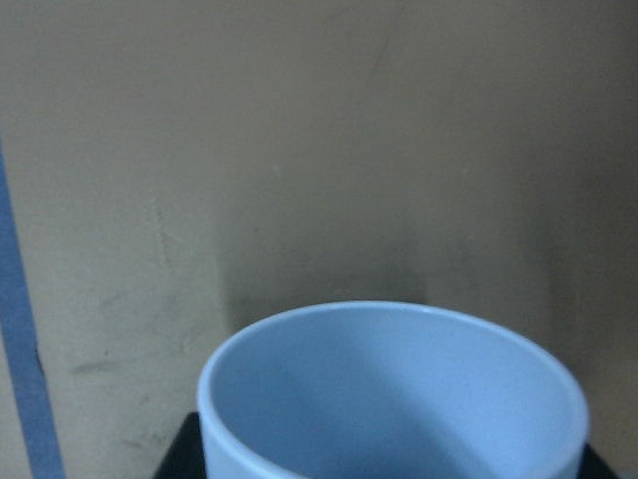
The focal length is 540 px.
depth of pixel (197, 251) - 6.0 inches
viewer distance to pixel (354, 31) - 5.6 inches
distance between pixel (491, 477) and pixel (323, 320) - 2.2 inches
distance from pixel (251, 142) to pixel (197, 251) - 1.4 inches
viewer distance to pixel (447, 38) - 5.6 inches
estimated depth of pixel (323, 320) - 5.4 inches
